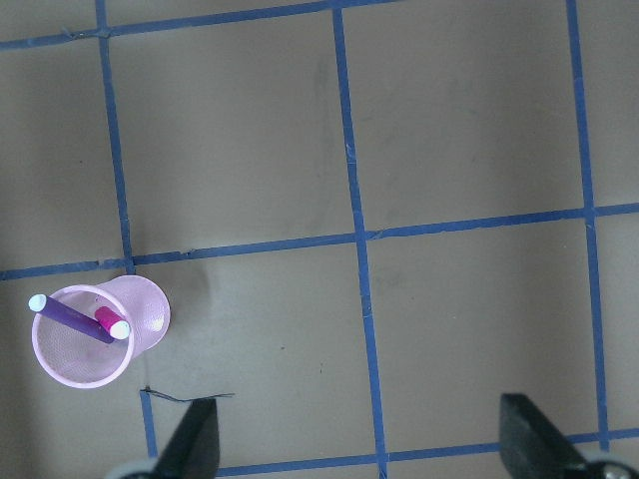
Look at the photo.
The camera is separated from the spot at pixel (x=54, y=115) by 48.5 centimetres.
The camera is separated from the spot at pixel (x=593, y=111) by 47.2 centimetres.
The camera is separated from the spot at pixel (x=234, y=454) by 50.0 centimetres.
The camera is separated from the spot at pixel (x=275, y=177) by 48.3 centimetres.
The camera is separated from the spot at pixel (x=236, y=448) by 49.9 centimetres.
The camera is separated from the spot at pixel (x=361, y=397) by 49.3 centimetres.
